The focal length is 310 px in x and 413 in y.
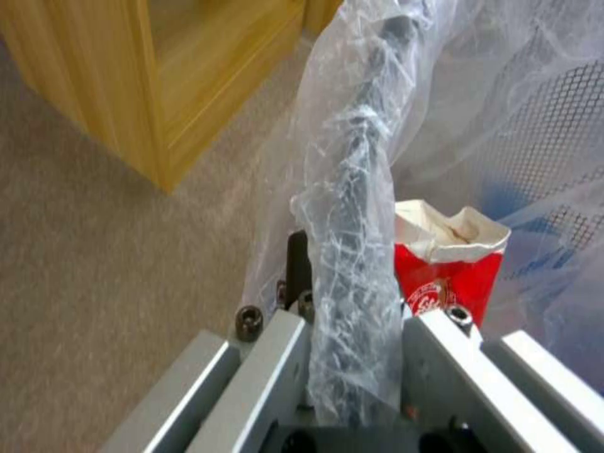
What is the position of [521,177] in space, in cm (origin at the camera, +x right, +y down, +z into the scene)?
(15.6, -2.7, 21.6)

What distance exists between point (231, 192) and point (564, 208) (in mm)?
564

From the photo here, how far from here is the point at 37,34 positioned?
21.75 inches

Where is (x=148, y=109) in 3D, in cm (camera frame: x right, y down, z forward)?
(-24.9, -14.5, 50.3)

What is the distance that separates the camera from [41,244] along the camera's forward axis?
1.738 feet

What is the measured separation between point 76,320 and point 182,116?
0.324 meters

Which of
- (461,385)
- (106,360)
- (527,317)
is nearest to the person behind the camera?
(461,385)

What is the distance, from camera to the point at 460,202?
0.242 meters

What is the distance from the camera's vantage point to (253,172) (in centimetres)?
70.5

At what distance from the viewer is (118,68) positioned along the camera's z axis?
1.600 ft

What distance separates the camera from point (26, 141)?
614 millimetres

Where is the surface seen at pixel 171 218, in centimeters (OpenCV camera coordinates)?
(-25.5, -1.5, 60.8)

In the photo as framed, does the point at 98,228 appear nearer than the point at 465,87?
No

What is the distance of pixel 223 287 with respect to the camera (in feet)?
1.888

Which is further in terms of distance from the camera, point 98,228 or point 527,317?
point 98,228

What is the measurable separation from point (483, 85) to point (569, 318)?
13.5cm

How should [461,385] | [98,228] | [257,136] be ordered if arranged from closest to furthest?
[461,385]
[98,228]
[257,136]

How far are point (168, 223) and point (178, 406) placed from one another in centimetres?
58.2

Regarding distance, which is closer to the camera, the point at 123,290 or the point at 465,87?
the point at 465,87

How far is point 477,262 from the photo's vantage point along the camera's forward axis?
0.203m

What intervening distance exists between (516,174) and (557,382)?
0.613ft

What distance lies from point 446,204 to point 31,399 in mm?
566

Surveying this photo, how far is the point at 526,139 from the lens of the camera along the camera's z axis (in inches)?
8.12
